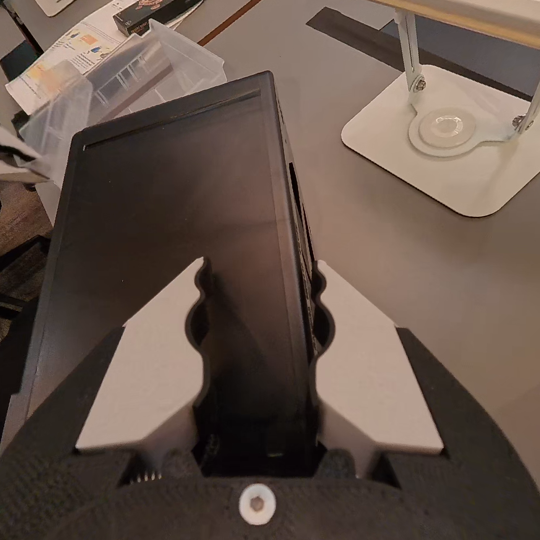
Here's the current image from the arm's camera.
### Straight-line distance, the desk at column 450, row 321 to the surface at column 255, row 333?
10.5 inches

### How far into the scene is the desk at column 450, row 321, counting from the camera?
12.5 inches

### Which one is deeper in the image, the surface at column 273, row 192 or the surface at column 255, row 333?
the surface at column 273, row 192

### Give me the depth of the surface at column 69, row 312.
6.6 inches

### Which one is closer to the lens, the surface at column 100, row 297 or the surface at column 214, row 159, in this image?
the surface at column 100, row 297

### Does the surface at column 295, row 135 fall at a range of less than 10 inches from the camera? Write 1 for yes and 0 for no.
0

### Determine whether the surface at column 297, row 369 is located at a distance greater than 2 inches from the camera. Write 1 for yes and 0 for no.
1

### Give me the direct distance from the surface at column 69, row 312 to the surface at column 295, row 135.
16.2 inches

